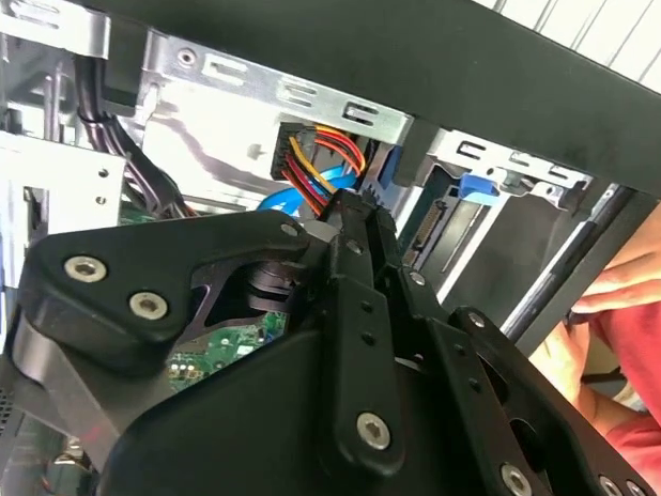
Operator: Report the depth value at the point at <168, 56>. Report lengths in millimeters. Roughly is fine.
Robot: 116 mm.
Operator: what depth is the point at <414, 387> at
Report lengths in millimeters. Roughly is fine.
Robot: 85 mm.
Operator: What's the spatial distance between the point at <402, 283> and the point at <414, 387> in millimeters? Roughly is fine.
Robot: 40 mm.
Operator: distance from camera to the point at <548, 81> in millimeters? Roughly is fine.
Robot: 143 mm.
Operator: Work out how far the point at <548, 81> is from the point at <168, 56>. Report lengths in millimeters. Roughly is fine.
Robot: 122 mm.
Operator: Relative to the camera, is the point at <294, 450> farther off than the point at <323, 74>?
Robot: No.
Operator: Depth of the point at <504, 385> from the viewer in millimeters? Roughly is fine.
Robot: 103 mm.
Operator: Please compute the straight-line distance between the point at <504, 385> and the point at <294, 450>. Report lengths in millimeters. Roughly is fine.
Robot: 62 mm.
